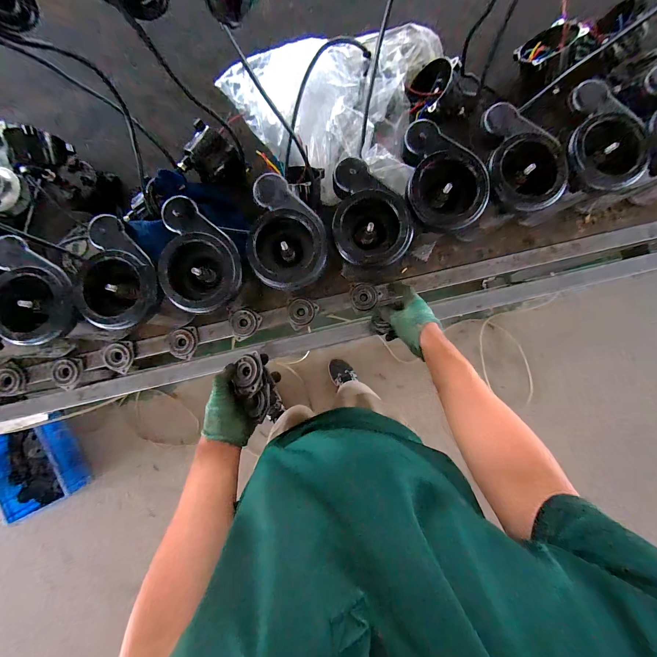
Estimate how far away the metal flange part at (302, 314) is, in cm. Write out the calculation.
Edge pixels: (286, 309), (319, 309)
Physical size ≈ 6.7 cm
Size in pixels = 319 − 286 = 33 px
Focal length ≈ 290 px
Depth = focal length × physical size ÷ size in pixels = 290 × 6.7 ÷ 33 = 58.9 cm
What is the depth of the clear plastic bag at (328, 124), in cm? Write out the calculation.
Edge pixels: (214, 82), (409, 82)
Physical size ≈ 35.6 cm
Size in pixels = 409 − 214 = 195 px
Depth = focal length × physical size ÷ size in pixels = 290 × 35.6 ÷ 195 = 52.9 cm
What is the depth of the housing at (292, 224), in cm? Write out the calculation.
Edge pixels: (278, 174), (279, 290)
Physical size ≈ 17.6 cm
Size in pixels = √((279 − 278)² + (290 − 174)²) = 116 px
Depth = focal length × physical size ÷ size in pixels = 290 × 17.6 ÷ 116 = 44.0 cm
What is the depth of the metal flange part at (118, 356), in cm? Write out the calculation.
Edge pixels: (119, 341), (119, 374)
Physical size ≈ 6.8 cm
Size in pixels = 374 − 341 = 33 px
Depth = focal length × physical size ÷ size in pixels = 290 × 6.8 ÷ 33 = 59.8 cm
